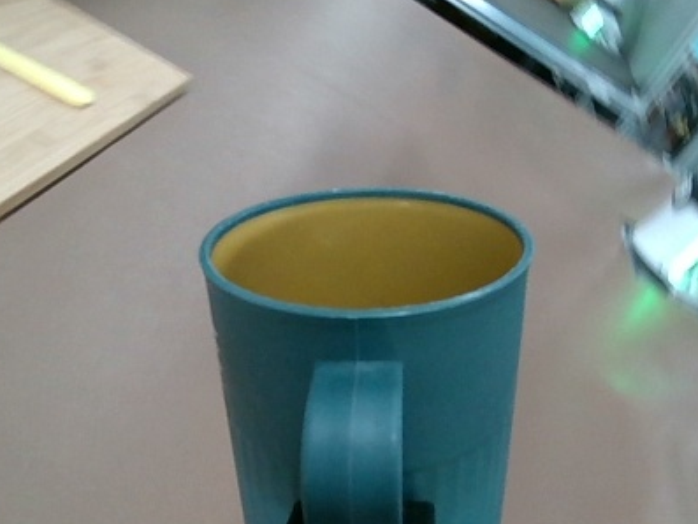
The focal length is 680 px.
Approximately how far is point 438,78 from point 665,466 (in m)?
0.812

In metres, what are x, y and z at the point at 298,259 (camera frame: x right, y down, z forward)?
(-0.014, -0.001, 0.190)

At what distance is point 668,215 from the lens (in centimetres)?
100.7

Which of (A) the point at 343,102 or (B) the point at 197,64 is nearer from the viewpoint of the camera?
(B) the point at 197,64

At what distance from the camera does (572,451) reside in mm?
588

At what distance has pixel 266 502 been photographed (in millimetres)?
159

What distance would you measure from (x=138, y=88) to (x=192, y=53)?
17.6 cm

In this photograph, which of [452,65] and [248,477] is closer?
[248,477]

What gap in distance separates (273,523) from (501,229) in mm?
90

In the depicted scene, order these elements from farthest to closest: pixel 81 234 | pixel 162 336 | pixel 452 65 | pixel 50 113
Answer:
pixel 452 65
pixel 50 113
pixel 81 234
pixel 162 336

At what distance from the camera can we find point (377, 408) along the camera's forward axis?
12.1 centimetres

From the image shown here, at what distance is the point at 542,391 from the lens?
637 millimetres

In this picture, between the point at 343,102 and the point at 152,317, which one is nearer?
the point at 152,317

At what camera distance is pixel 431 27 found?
1.469 meters

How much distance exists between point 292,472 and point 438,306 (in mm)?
51

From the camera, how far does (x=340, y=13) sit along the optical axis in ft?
4.071

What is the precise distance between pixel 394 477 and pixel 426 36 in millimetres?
1385

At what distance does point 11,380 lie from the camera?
1.317 feet

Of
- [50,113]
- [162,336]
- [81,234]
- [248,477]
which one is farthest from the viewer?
[50,113]

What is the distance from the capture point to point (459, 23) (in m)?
1.929

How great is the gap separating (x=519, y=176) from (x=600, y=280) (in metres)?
0.234

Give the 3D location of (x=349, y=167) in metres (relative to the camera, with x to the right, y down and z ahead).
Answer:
(0.002, -0.109, 0.801)

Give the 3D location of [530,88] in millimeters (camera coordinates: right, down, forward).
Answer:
(404, -385, 1497)
